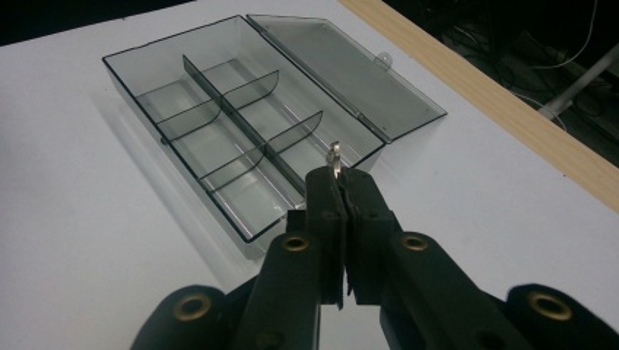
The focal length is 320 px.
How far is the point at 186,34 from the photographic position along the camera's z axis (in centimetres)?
25.7

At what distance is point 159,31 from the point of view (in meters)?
0.320

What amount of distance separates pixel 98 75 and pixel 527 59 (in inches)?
75.79

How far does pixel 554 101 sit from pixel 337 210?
176.9 cm

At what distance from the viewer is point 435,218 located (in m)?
0.253

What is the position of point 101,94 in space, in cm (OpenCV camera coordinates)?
(-17.5, -6.8, 26.6)

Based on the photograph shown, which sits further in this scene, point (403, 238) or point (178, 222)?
point (178, 222)

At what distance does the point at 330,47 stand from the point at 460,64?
0.595 ft

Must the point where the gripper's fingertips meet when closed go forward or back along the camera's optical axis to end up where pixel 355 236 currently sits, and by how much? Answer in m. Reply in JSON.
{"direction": "back", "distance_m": 0.034}

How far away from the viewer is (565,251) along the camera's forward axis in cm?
25.4

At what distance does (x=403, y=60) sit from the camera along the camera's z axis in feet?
1.188

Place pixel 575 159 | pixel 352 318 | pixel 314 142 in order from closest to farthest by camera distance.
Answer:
pixel 352 318, pixel 314 142, pixel 575 159

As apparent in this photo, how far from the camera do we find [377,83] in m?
0.328

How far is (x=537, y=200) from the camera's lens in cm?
28.0

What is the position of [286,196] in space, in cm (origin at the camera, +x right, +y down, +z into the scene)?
(-1.7, 1.6, 24.0)

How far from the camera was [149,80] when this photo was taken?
26.8cm

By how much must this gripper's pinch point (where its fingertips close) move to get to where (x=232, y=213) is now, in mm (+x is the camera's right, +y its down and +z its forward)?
(-63, 21, 113)

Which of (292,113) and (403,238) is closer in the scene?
(403,238)

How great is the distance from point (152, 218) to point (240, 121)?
9.9 cm

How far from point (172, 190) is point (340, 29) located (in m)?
0.268

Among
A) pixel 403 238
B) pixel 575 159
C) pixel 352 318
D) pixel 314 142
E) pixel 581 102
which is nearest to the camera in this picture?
pixel 403 238

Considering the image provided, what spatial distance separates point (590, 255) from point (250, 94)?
31.1 cm

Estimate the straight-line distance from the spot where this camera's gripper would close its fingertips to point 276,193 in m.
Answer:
0.132

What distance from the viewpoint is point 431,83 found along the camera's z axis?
1.137ft

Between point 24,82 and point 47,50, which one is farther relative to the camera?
point 47,50

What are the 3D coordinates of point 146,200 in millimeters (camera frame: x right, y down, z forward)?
(-114, 18, 222)

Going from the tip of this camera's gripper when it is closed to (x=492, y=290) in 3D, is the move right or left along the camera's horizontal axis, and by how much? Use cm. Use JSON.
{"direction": "right", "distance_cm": 12.3}
